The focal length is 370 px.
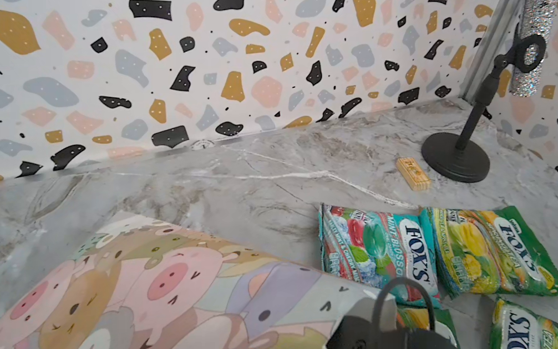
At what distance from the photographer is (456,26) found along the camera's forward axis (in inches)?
28.50

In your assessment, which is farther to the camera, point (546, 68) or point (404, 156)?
point (546, 68)

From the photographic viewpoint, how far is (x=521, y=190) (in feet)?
1.994

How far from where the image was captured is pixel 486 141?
699 mm

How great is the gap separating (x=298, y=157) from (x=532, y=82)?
0.368 metres

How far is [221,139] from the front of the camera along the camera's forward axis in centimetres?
64.7

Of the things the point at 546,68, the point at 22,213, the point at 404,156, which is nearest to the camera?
the point at 22,213

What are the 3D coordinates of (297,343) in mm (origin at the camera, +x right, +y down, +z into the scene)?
(7, 60, 142)

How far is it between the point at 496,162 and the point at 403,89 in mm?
227

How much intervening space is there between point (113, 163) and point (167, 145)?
0.090 metres

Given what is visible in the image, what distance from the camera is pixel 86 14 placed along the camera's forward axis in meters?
0.459

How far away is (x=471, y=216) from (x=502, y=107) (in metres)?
0.408

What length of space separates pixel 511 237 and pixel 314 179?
285mm

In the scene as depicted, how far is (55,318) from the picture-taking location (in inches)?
10.41

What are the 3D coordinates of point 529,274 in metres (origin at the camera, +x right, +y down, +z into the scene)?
(0.315, 0.117, 0.460)

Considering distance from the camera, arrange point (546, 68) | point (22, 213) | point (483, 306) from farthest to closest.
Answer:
point (546, 68) → point (22, 213) → point (483, 306)

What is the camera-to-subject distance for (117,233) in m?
0.315

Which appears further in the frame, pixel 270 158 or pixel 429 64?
pixel 429 64

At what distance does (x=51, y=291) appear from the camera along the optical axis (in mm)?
284

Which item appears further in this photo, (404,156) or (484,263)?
(404,156)

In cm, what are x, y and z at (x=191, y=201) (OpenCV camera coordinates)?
(-12.1, 3.6, 52.3)

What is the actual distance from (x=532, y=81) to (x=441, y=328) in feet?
1.237

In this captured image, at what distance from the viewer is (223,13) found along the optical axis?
527 mm
